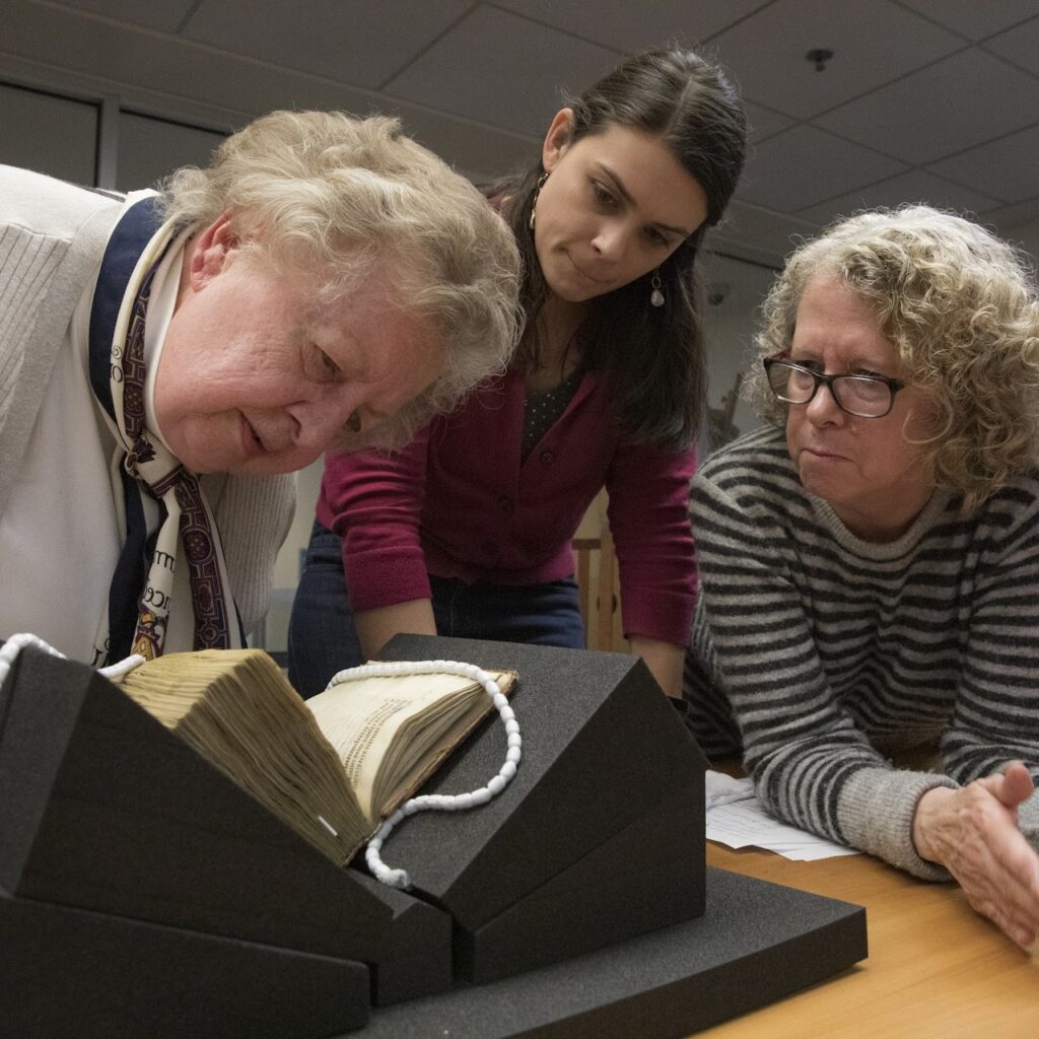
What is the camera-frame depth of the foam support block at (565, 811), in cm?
65.7
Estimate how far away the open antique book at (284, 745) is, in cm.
61.4
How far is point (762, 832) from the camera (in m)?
1.053
